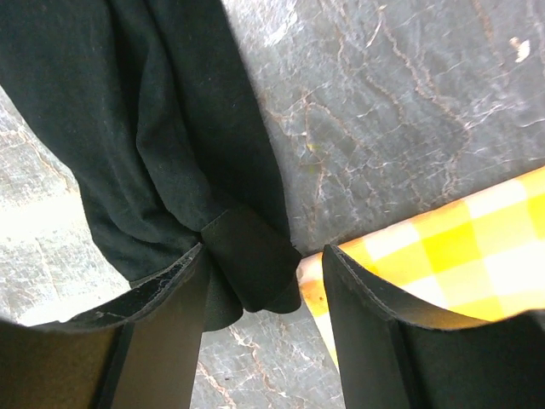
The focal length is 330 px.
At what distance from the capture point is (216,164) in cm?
17.0

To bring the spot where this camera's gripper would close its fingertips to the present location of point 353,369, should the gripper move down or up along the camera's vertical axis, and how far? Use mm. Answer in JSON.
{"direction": "down", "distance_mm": 28}

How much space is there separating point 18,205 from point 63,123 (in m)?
0.068

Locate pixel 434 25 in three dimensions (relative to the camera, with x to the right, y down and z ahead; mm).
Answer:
(72, -79, 145)

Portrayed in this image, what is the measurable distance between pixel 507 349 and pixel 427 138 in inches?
5.55

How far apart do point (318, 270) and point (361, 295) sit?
97 mm

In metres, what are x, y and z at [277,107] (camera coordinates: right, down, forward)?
(0.003, -0.048, 0.163)

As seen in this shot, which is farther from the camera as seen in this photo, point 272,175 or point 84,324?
point 272,175

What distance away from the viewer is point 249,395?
0.235 m

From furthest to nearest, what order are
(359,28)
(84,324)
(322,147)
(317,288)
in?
(317,288) > (322,147) > (359,28) > (84,324)

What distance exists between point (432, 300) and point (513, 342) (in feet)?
0.548

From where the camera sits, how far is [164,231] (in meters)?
0.165

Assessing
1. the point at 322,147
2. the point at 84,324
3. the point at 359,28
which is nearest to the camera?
the point at 84,324

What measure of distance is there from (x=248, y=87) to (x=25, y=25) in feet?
0.349

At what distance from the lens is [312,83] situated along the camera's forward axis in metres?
0.158

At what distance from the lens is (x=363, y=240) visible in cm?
17.8

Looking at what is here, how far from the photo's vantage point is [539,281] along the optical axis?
0.580ft

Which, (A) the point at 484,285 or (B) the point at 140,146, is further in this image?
(A) the point at 484,285

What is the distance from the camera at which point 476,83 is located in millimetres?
152

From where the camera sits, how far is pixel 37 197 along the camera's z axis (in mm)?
193

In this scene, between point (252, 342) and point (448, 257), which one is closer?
point (448, 257)

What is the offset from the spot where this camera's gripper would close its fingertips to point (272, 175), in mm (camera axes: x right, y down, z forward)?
(3, -36, 23)

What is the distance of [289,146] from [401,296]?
0.102 m

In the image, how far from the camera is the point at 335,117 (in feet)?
0.533

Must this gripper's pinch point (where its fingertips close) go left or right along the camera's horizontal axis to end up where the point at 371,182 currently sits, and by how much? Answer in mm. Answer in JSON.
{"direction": "right", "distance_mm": 54}

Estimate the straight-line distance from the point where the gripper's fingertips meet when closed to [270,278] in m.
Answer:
0.022

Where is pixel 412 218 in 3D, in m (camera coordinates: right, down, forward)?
(0.074, 0.007, 0.174)
